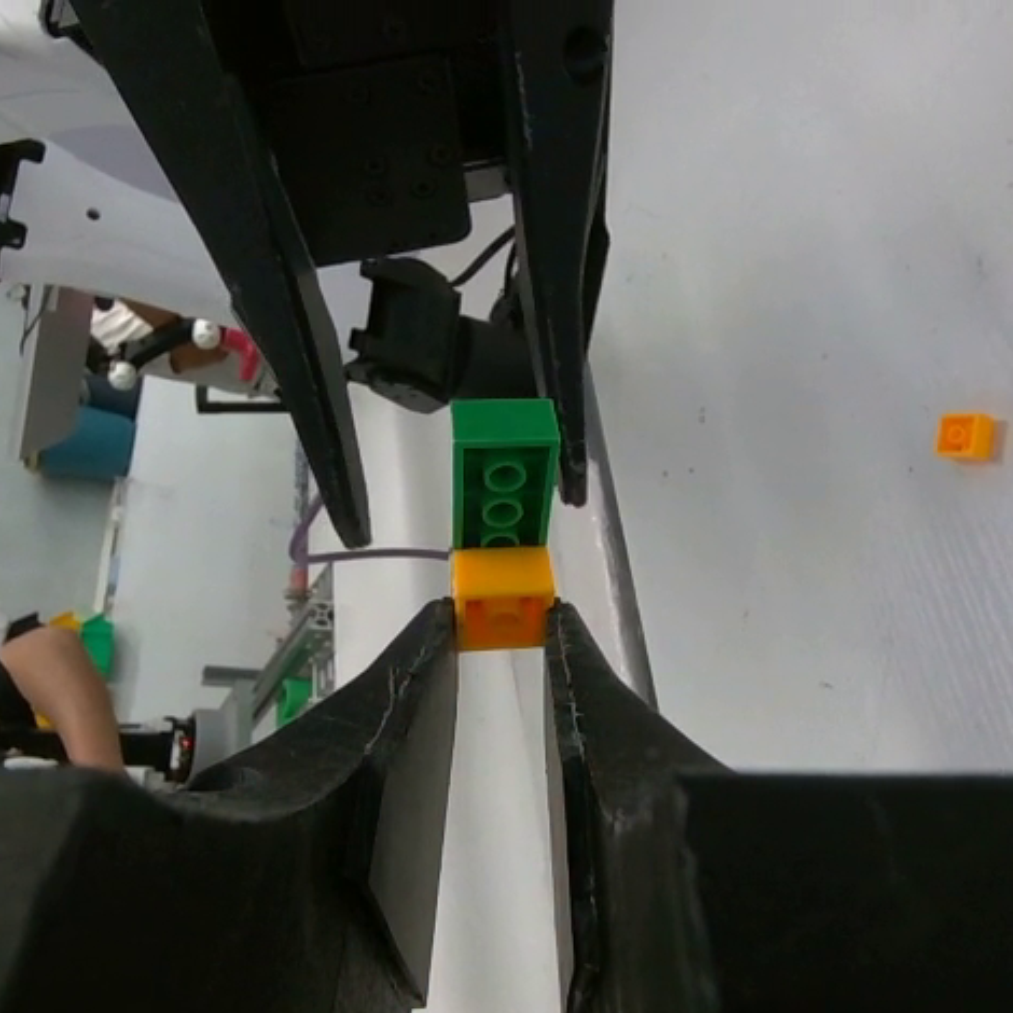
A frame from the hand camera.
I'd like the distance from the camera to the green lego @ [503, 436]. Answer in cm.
12 centimeters.
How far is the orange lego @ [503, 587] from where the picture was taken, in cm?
14 centimeters.
